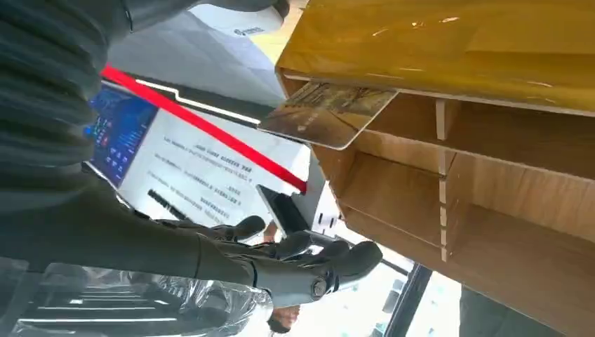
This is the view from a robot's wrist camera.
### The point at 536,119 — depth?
About 0.13 meters.

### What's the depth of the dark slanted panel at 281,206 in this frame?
About 1.27 meters.

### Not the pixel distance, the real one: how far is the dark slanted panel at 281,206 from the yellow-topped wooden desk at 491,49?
About 1.18 meters.

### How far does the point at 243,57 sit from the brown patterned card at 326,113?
About 2.59 meters.

